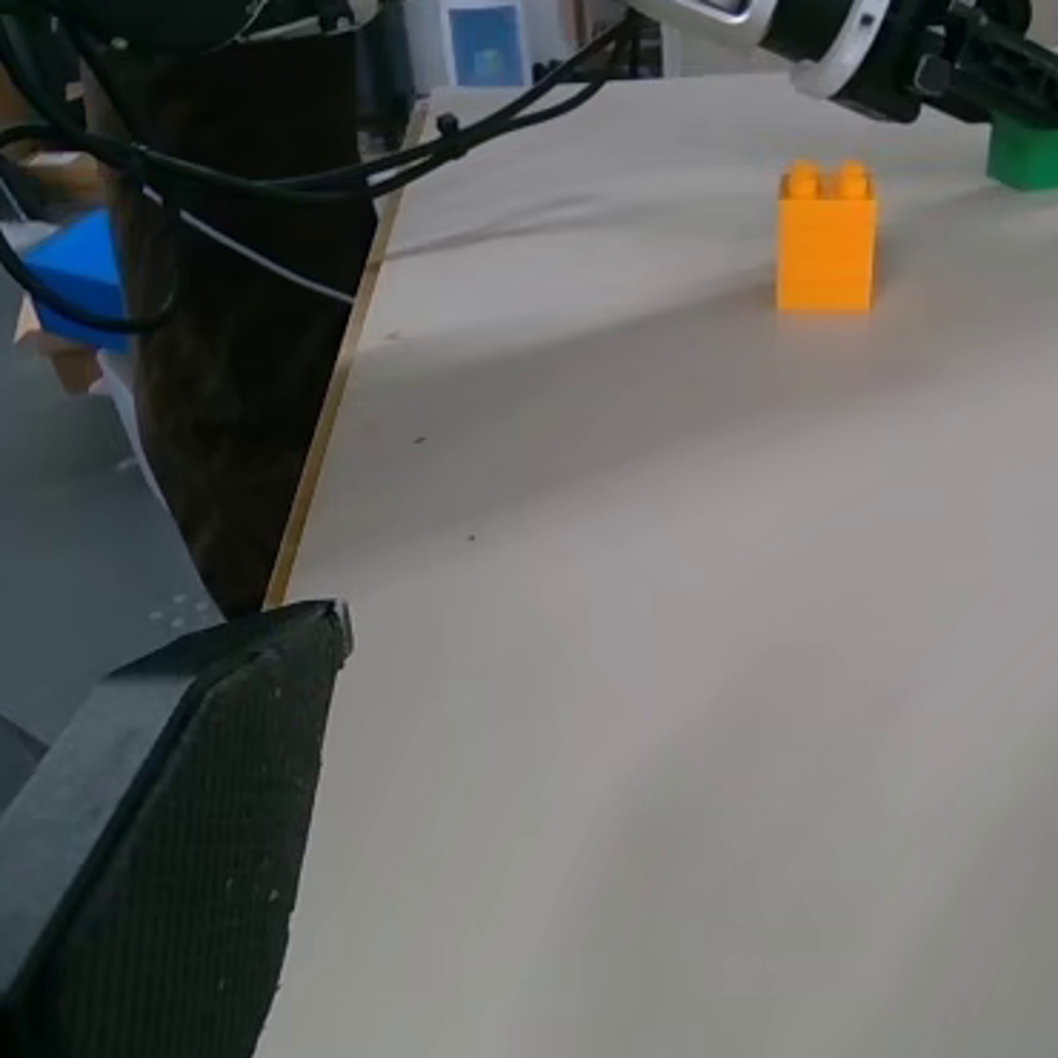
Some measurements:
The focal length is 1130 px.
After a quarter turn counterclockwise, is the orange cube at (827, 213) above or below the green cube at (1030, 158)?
below
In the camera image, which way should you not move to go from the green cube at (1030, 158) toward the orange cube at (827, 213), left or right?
right
